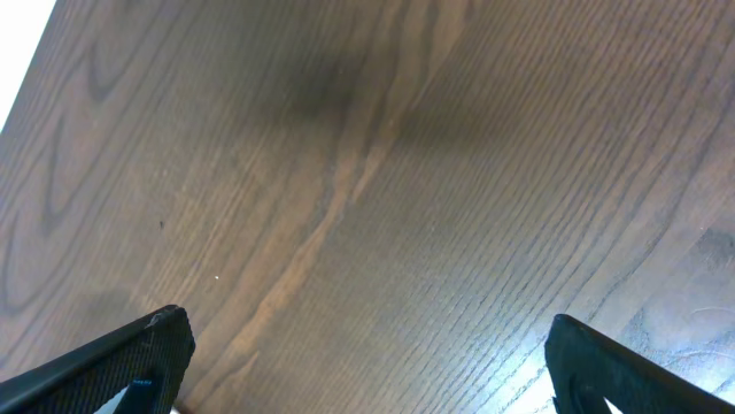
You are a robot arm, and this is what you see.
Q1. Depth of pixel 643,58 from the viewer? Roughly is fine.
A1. 21 centimetres

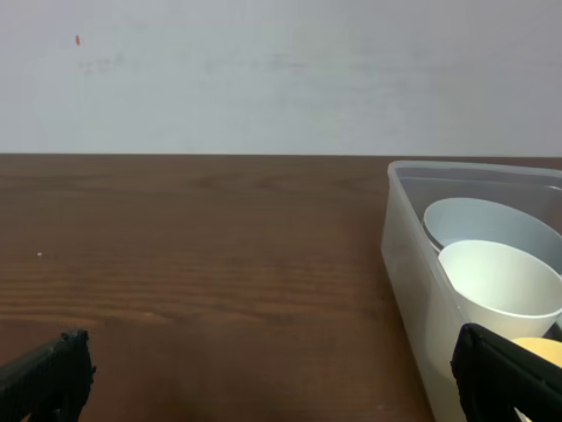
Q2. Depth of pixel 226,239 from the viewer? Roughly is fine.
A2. 42 centimetres

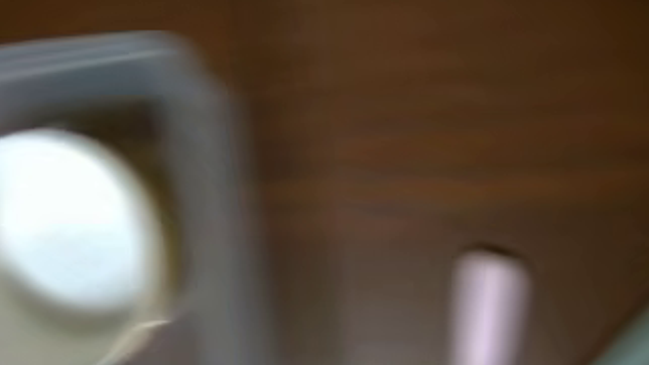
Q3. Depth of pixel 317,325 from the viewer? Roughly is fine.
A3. 34 centimetres

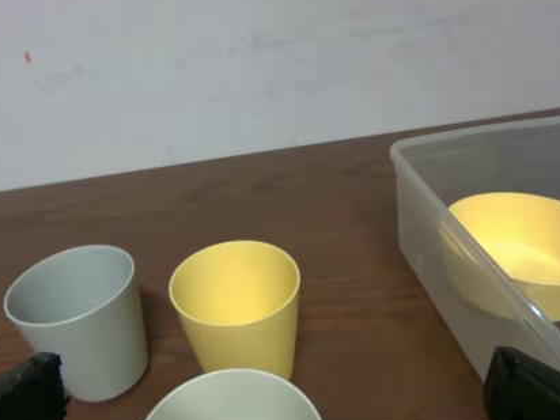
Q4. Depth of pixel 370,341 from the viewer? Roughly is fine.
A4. 31 centimetres

